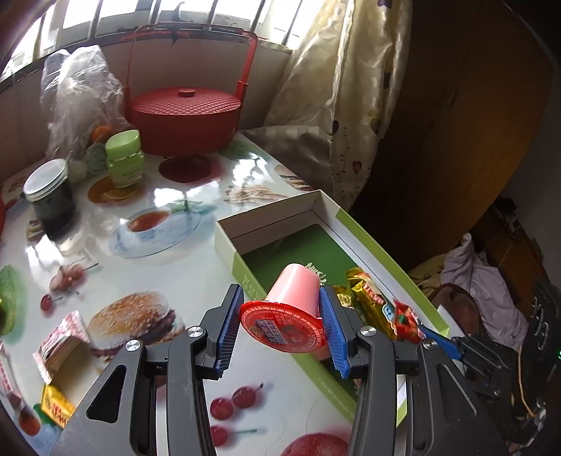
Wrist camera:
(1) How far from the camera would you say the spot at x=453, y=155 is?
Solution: 58.9 cm.
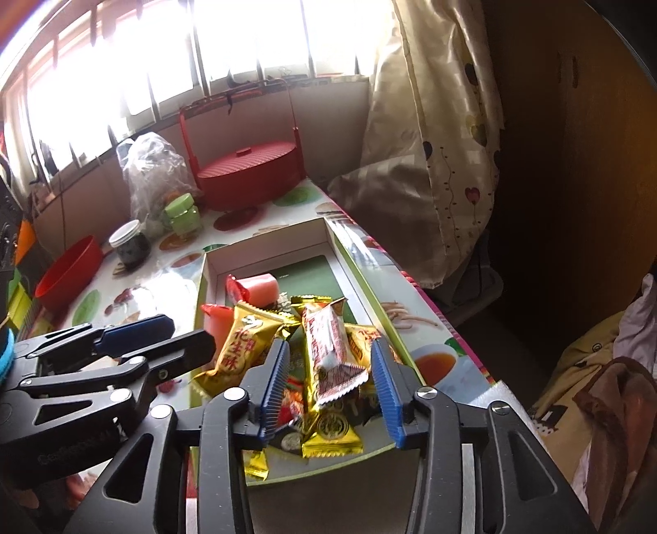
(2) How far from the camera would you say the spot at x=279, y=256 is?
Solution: 30.2 cm.
